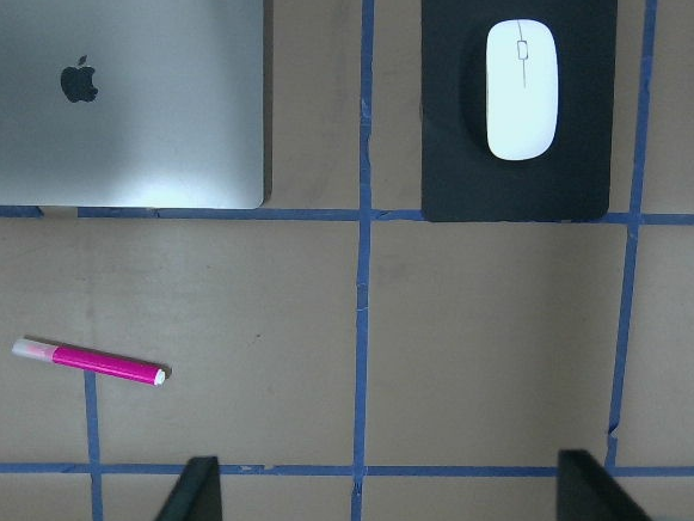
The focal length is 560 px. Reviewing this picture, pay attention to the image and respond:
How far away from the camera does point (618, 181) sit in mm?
490

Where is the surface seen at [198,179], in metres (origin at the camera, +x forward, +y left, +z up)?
(0.475, 0.126, 0.069)

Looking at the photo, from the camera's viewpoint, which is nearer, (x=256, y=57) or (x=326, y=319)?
(x=256, y=57)

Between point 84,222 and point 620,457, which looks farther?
point 620,457

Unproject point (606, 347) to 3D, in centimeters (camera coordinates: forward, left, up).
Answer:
(51.1, -23.8, -8.0)

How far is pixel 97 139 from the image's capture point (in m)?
0.468

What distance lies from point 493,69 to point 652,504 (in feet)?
1.434

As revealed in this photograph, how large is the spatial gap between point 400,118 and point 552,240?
6.81 inches

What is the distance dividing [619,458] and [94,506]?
1.644ft

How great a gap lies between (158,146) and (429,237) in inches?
9.68

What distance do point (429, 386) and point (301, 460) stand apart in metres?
0.139

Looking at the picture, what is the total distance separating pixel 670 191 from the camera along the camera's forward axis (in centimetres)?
49.2

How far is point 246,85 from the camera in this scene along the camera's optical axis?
0.464 m

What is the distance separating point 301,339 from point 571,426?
26.6 centimetres

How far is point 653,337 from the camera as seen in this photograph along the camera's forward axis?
20.11 inches

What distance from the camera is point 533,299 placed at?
0.504 metres

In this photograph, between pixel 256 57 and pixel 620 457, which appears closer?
pixel 256 57

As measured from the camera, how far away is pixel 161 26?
45.7 cm

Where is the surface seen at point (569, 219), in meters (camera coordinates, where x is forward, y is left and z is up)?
(0.493, -0.197, 0.036)

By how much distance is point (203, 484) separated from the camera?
130 millimetres

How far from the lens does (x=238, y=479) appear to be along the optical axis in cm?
52.3
